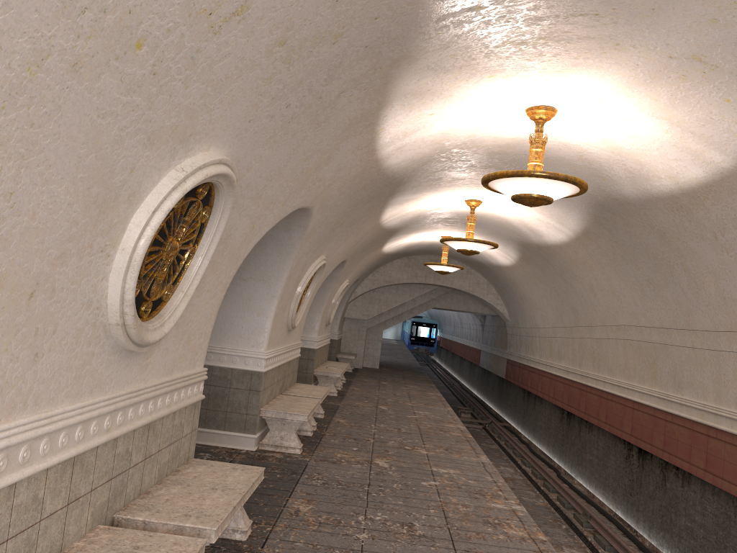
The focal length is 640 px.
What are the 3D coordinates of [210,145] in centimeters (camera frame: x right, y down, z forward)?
(-86, -71, 346)

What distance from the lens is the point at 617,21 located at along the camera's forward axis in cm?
437

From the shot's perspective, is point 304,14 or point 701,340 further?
point 701,340

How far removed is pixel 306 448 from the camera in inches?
330

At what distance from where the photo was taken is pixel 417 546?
5.20m

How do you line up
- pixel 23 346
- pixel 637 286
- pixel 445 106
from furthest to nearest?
1. pixel 637 286
2. pixel 445 106
3. pixel 23 346

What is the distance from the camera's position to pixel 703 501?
805 cm

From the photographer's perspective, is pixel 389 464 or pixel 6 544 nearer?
pixel 6 544

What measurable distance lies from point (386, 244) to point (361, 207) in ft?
20.4

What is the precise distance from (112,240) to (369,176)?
462 centimetres

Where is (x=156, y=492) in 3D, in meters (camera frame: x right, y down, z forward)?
(-1.39, 1.42, 4.20)

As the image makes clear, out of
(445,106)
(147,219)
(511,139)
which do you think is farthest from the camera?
(511,139)

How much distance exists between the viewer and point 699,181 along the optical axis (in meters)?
6.31

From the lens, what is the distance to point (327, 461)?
25.6 ft

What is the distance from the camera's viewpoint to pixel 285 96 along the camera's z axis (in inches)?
150

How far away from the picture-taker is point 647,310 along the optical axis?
955cm

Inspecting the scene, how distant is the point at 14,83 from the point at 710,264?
731cm

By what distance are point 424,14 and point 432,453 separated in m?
6.58

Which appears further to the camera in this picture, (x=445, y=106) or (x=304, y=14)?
(x=445, y=106)

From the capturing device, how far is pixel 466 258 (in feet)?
63.2

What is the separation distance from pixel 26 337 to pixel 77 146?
0.80 metres

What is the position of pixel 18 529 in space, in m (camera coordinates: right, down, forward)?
(-1.48, 1.07, 2.70)

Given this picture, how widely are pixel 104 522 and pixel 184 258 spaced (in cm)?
158
